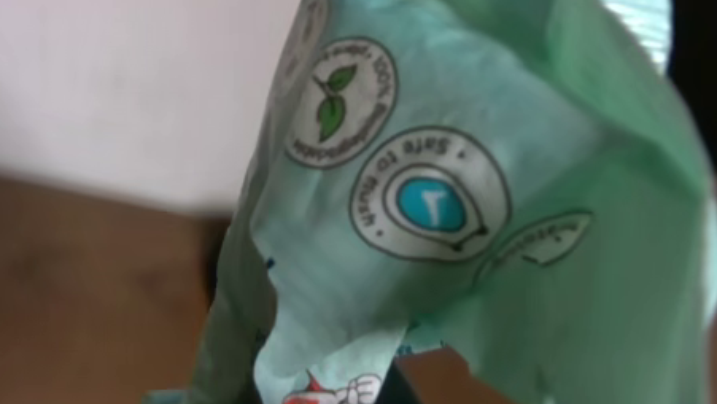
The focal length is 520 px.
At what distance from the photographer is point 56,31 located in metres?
0.379

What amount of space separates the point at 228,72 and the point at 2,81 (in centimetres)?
18.4

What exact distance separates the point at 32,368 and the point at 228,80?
0.293 metres

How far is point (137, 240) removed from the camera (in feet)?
1.759

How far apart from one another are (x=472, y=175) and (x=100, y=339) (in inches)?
18.30

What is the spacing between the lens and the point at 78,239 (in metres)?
0.491

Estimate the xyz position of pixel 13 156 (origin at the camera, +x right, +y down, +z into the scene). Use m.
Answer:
(-0.327, -0.043, 0.464)

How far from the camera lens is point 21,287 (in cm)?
42.8

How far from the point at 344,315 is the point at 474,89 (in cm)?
4.0

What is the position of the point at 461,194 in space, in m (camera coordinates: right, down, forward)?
(0.016, -0.001, 0.081)

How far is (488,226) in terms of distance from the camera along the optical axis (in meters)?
0.083

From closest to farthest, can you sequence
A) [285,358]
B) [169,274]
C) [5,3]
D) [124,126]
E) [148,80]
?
[285,358]
[5,3]
[148,80]
[124,126]
[169,274]

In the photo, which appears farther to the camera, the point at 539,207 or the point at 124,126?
the point at 124,126

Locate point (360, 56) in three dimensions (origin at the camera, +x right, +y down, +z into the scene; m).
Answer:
(0.000, -0.023, 0.083)

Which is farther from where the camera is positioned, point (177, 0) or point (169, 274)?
point (169, 274)

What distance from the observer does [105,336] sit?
456 mm

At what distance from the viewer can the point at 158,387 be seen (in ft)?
1.516

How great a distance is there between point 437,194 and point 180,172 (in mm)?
512

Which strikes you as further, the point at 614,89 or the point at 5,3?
the point at 5,3

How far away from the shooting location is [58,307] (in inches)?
17.31

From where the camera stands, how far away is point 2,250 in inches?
17.11

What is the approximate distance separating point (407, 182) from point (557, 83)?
0.089 feet

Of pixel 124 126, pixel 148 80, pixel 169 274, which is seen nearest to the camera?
pixel 148 80
